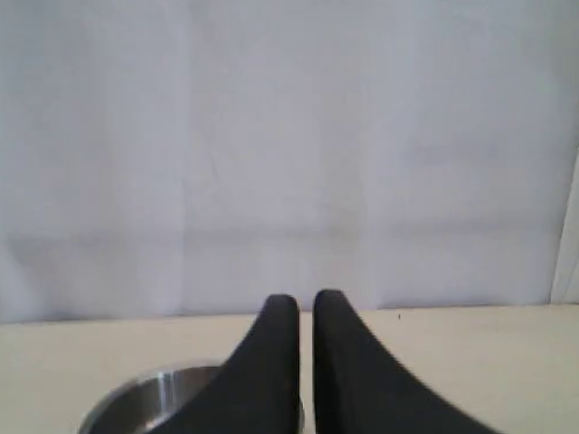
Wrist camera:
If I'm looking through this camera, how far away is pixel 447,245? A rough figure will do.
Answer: Pixel 447,245 sits about 0.72 meters away.
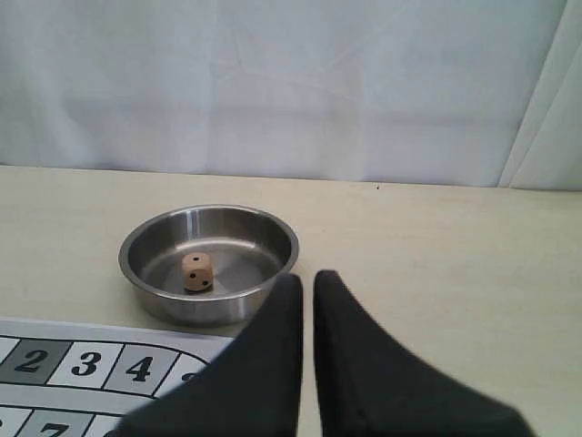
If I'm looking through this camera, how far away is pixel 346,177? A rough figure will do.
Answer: Pixel 346,177 sits about 0.72 meters away.
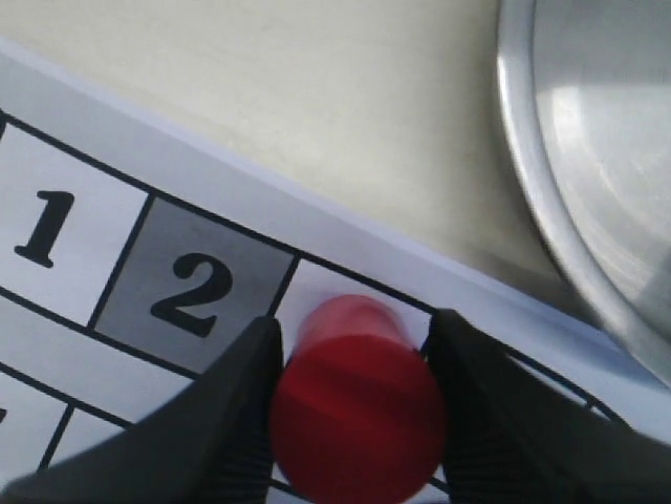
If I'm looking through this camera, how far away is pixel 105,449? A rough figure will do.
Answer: Pixel 105,449 sits about 0.06 meters away.
